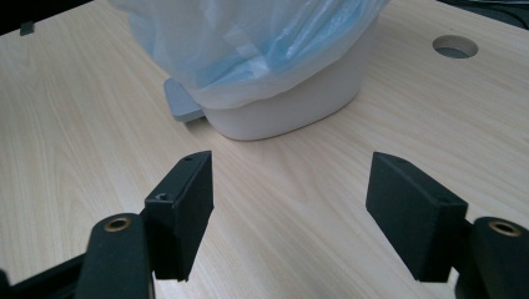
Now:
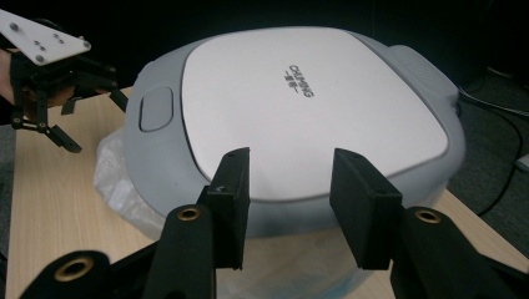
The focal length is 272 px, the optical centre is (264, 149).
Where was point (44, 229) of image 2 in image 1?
[20, 124]
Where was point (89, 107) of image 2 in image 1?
[51, 28]
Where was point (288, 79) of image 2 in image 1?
out of view
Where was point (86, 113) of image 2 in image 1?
[49, 30]
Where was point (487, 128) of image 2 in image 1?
hidden
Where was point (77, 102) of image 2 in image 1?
[38, 23]
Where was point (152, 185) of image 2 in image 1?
out of view
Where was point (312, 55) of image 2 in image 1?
out of view
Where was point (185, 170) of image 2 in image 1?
out of view
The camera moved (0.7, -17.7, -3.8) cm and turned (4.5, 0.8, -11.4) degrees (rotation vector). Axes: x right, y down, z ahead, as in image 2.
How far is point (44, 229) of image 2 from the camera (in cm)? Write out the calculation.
In image 1: (20, 124)
Lens distortion: small
With the camera's turn undone = (20, 124) rotated by (-4.5, -0.8, 11.4) degrees = (24, 97)
Parallax in y = 97 - 229 = -132 px
Pixels from centre = 97 - 149 = -52 px
Depth = (focal length * move down - pixels from centre * move ahead) / parallax = (272 * (-17.7) - (-52) * (-3.8)) / (-132) = (-4814.4 - 197.6) / (-132) = -5012 / (-132) = 38.0 cm
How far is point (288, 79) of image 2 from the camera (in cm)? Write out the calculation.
In image 1: out of view, so can't triangulate
Estimated depth: about 18.5 cm
